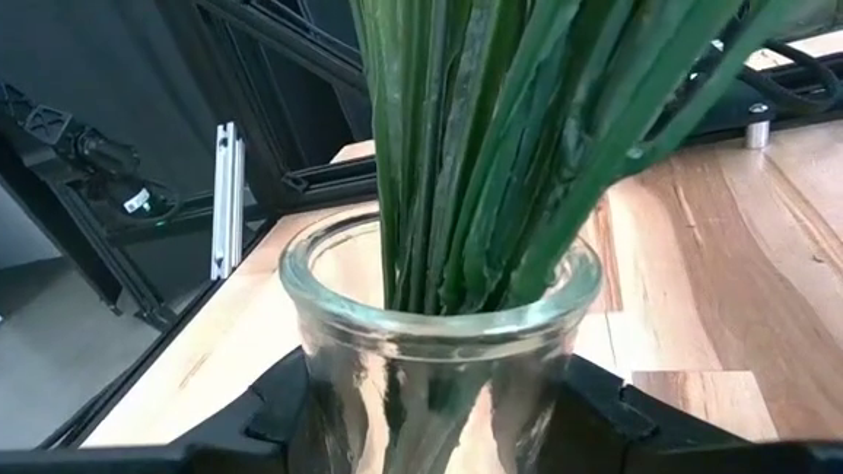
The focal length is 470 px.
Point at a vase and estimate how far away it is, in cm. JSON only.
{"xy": [436, 385], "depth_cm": 6.6}
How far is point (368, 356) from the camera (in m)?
0.066
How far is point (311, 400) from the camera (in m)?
0.072
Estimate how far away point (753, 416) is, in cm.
13.5
